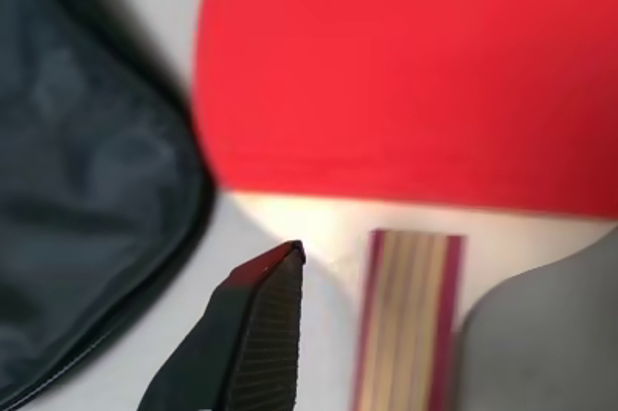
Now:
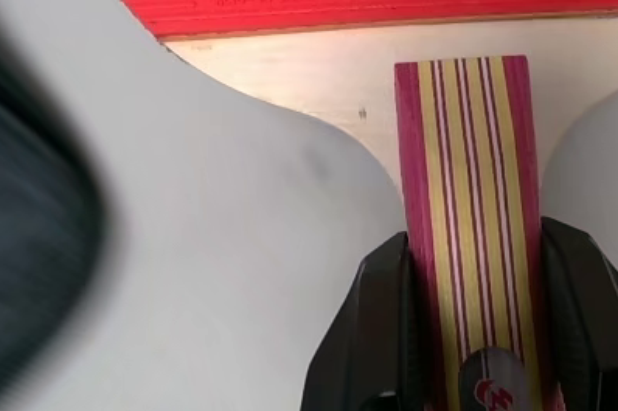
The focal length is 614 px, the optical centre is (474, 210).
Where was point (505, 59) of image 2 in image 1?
moved
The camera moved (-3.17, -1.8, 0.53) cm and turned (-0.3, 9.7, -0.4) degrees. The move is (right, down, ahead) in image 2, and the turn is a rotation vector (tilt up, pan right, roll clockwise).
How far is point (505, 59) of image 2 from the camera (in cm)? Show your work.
Match in image 1: it moved, so can't triangulate
Depth by eye ≈ 11.7 cm
